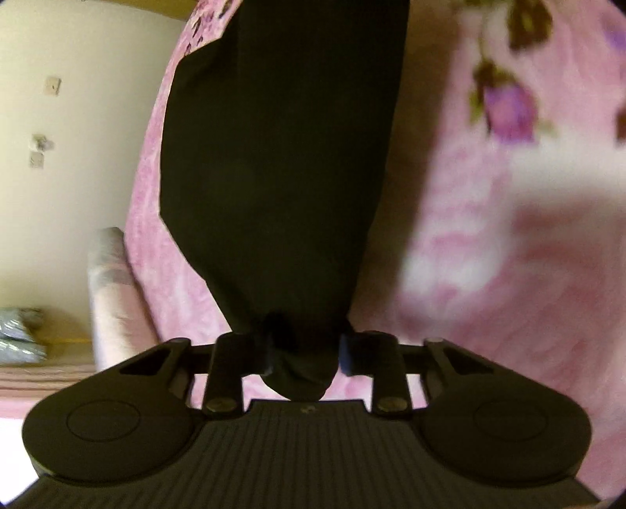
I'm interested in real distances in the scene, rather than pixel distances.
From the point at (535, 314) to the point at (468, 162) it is 3.1 in.
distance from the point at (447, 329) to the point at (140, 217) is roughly 29.5 in
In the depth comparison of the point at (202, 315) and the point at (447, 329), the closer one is the point at (447, 329).
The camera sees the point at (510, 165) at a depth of 4.3 in.
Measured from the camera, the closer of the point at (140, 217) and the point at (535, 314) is the point at (535, 314).
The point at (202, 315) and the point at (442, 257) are 12.4 in apart.
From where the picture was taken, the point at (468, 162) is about 4.9 in away.
